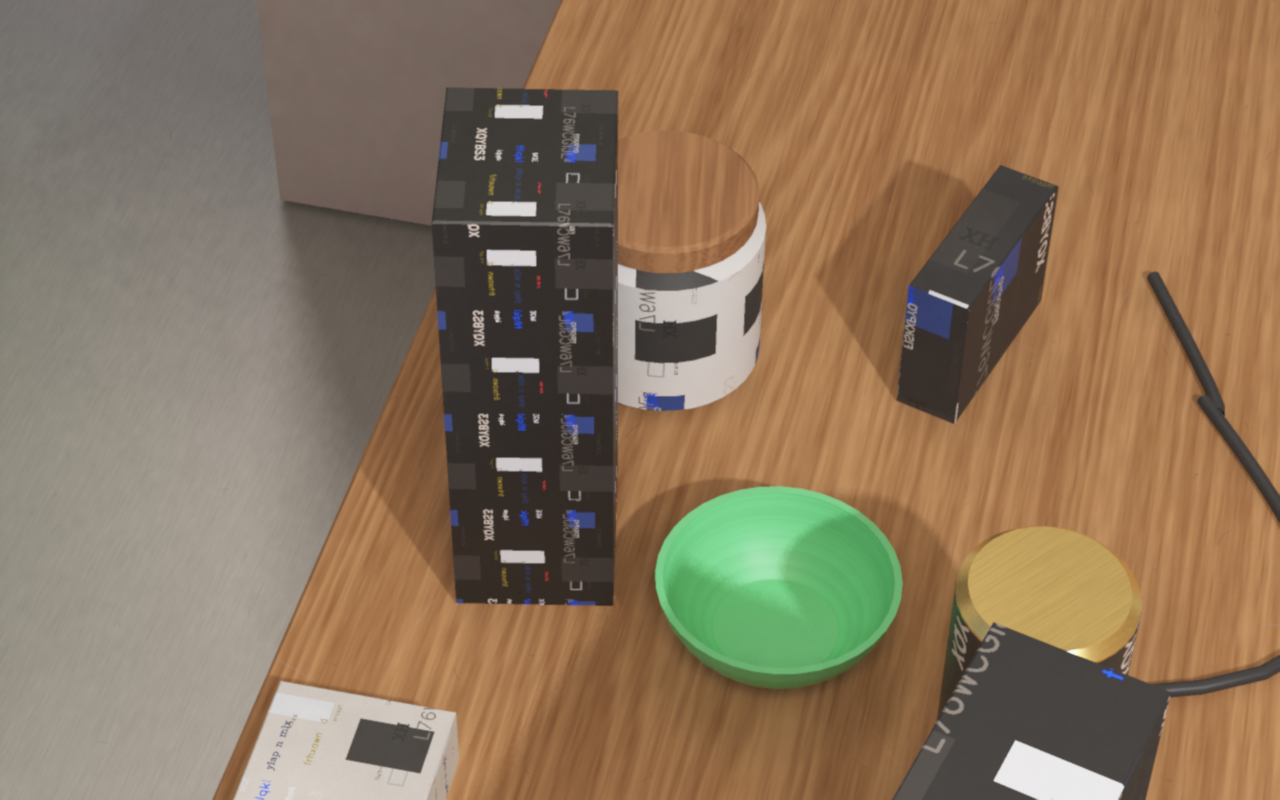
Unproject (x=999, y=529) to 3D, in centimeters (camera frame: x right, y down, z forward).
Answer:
(15.2, 5.5, 113.8)

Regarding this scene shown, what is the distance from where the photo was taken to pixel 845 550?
110.4cm

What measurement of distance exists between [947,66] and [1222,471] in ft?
0.964

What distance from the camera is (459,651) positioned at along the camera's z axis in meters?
1.090

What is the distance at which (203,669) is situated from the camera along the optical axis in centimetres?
210.8

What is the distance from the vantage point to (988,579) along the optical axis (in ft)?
3.143

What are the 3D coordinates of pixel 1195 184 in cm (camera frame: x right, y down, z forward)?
(26.7, -10.3, 129.5)

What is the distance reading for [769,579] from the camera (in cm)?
111.3

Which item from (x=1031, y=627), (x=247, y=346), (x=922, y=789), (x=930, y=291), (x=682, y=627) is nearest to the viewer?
(x=922, y=789)

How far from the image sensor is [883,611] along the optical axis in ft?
3.526

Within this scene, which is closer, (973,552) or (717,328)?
(973,552)

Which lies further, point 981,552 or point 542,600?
point 542,600

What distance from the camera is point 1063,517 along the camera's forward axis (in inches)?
45.01

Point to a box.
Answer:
[529, 341]

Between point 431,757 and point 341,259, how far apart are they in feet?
4.799

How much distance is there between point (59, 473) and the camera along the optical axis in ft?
7.393

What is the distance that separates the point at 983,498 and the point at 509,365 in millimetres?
248

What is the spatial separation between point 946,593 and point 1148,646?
84 mm
